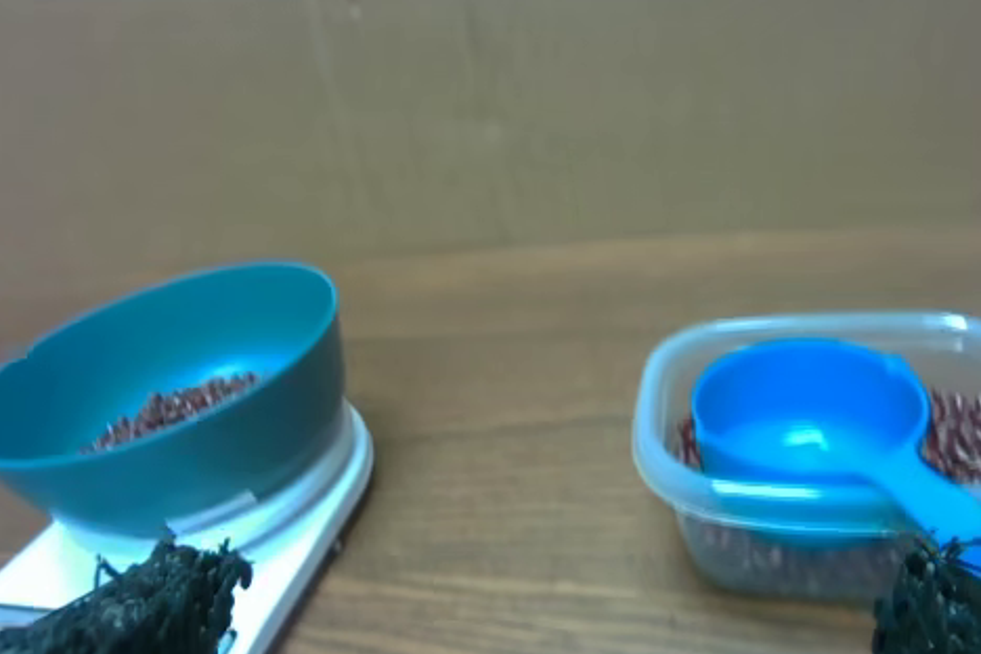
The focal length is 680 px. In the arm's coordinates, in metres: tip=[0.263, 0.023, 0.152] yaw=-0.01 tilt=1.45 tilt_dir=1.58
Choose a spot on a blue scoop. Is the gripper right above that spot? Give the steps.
Blue scoop: at (810, 407)
Going straight down, the gripper lands: below the picture
Gap right in the picture ≈ 0.094 m
Gap up in the picture ≈ 0.181 m
Picture right, in the arm's axes = (cos(yaw), sin(yaw)) = (cos(-0.01), sin(-0.01)) = (1.000, -0.010)
Picture up, in the arm's axes = (-sin(yaw), cos(yaw)) = (0.010, 1.000)
Move = gap right × picture right + gap up × picture up = 0.094 × (1.000, -0.010) + 0.181 × (0.010, 1.000) = (0.096, 0.180) m
New position = tip + move = (0.263, 0.023) + (0.096, 0.180) = (0.359, 0.203) m
Length of the move = √(0.096² + 0.180²) = 0.204 m
Lined up (within 0.02 m)? 0.204 ≥ 0.02, so no
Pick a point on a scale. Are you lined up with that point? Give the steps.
Scale: at (284, 527)
Going straight down, the gripper lands: below the picture
Gap right in the picture ≈ -0.152 m
Gap up in the picture ≈ 0.159 m
Picture right, in the arm's axes = (cos(yaw), sin(yaw)) = (cos(-0.01), sin(-0.01)) = (1.000, -0.010)
Picture up, in the arm's axes = (-sin(yaw), cos(yaw)) = (0.010, 1.000)
Move = gap right × picture right + gap up × picture up = -0.152 × (1.000, -0.010) + 0.159 × (0.010, 1.000) = (-0.150, 0.161) m
New position = tip + move = (0.263, 0.023) + (-0.150, 0.161) = (0.113, 0.184) m
Length of the move = √((-0.150)² + 0.161²) = 0.220 m
Lined up (within 0.02 m)? 0.220 ≥ 0.02, so no
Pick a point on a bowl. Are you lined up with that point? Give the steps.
Bowl: at (242, 317)
Going straight down, the gripper lands: below the picture
Gap right in the picture ≈ -0.204 m
Gap up in the picture ≈ 0.278 m
Picture right, in the arm's axes = (cos(yaw), sin(yaw)) = (cos(-0.01), sin(-0.01)) = (1.000, -0.010)
Picture up, in the arm's axes = (-sin(yaw), cos(yaw)) = (0.010, 1.000)
Move = gap right × picture right + gap up × picture up = -0.204 × (1.000, -0.010) + 0.278 × (0.010, 1.000) = (-0.201, 0.280) m
New position = tip + move = (0.263, 0.023) + (-0.201, 0.280) = (0.062, 0.303) m
Length of the move = √((-0.201)² + 0.280²) = 0.345 m
Lined up (within 0.02 m)? 0.345 ≥ 0.02, so no
